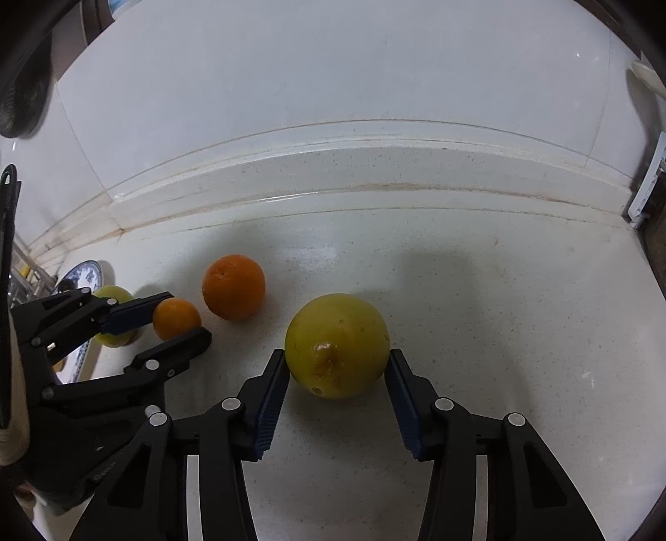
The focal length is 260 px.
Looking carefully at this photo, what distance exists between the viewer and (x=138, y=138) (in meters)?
0.168

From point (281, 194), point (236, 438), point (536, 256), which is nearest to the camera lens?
point (236, 438)

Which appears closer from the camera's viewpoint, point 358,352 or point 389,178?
point 358,352

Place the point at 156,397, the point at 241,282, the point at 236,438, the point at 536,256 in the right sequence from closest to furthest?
the point at 236,438, the point at 156,397, the point at 241,282, the point at 536,256

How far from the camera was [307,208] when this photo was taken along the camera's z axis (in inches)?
8.39

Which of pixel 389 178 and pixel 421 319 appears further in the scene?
pixel 389 178

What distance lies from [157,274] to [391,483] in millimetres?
238

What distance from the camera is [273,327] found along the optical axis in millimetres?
151

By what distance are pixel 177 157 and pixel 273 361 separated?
0.227m

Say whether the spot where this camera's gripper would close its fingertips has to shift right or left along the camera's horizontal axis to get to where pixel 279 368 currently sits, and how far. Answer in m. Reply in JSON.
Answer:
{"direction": "left", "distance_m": 0.025}

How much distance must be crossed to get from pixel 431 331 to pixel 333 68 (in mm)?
197

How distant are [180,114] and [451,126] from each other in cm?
23.8

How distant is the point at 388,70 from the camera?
5.50 inches

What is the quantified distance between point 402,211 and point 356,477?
0.188 metres

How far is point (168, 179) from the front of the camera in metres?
0.210

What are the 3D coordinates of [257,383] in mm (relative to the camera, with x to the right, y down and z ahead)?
(-30, 36, 88)

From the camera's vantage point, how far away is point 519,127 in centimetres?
15.7

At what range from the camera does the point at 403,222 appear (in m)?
0.191

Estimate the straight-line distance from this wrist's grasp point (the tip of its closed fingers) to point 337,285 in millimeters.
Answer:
51

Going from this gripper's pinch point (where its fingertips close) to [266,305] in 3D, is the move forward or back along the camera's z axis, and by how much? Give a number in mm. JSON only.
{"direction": "forward", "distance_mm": 31}

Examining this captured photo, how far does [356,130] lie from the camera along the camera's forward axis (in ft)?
0.604

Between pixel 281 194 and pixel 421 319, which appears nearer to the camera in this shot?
pixel 421 319

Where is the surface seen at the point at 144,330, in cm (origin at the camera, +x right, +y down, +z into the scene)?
(-15.1, 3.5, 15.8)

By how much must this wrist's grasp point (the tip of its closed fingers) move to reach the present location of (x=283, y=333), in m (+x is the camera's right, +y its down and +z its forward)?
(-0.032, -0.008, 0.019)

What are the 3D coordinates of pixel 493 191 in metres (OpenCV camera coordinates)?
(0.154, -0.092, 0.204)

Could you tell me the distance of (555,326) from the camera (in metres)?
0.126

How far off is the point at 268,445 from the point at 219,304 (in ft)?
0.288
